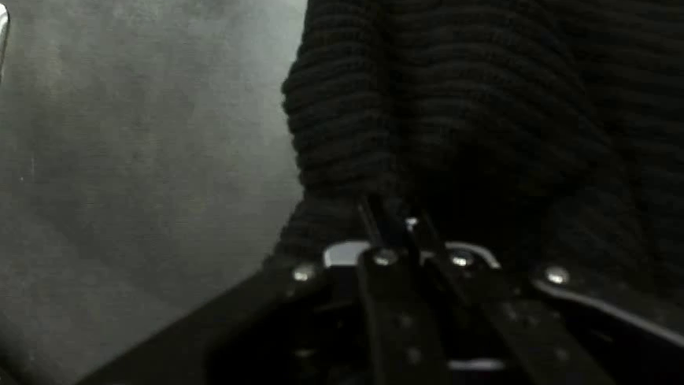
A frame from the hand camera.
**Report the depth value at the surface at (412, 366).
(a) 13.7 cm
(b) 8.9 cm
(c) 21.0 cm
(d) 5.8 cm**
b

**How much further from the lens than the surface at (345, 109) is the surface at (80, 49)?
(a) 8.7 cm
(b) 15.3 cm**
b

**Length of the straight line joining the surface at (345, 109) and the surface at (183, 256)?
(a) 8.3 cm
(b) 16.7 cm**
b

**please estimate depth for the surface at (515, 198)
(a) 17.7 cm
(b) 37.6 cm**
a

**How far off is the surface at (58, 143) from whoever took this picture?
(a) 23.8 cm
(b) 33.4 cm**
b

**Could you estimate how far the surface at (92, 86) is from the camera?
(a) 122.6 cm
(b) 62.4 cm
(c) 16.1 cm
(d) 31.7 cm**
d

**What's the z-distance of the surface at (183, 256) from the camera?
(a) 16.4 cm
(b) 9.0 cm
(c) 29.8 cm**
c

